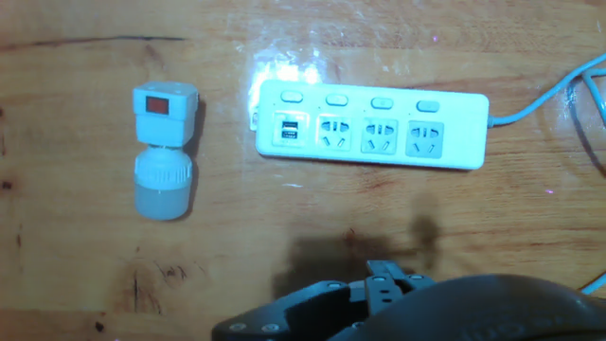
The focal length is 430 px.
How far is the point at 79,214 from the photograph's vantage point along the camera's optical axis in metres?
0.427

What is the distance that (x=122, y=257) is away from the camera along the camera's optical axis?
1.407 feet

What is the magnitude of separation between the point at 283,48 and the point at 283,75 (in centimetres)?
2.6

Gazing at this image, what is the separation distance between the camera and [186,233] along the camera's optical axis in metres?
0.428

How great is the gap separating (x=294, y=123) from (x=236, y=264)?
0.155 meters

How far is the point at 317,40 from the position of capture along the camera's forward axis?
1.390ft

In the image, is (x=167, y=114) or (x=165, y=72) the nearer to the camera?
(x=167, y=114)

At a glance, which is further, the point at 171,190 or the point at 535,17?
the point at 535,17

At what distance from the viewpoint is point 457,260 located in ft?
1.410

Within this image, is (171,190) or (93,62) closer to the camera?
(171,190)

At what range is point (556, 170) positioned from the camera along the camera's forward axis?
42.8 centimetres

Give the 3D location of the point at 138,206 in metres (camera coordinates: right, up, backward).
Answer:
(-0.153, -0.031, -0.386)

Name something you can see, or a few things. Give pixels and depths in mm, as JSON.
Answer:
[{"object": "strip", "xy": [372, 123], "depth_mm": 388}, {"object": "holder", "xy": [165, 113], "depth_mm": 344}]

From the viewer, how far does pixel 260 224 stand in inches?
16.86

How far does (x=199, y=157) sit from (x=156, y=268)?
4.67 inches

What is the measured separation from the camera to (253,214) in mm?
428

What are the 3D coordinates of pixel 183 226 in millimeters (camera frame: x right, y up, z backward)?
(-126, -54, -428)

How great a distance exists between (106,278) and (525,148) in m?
0.437
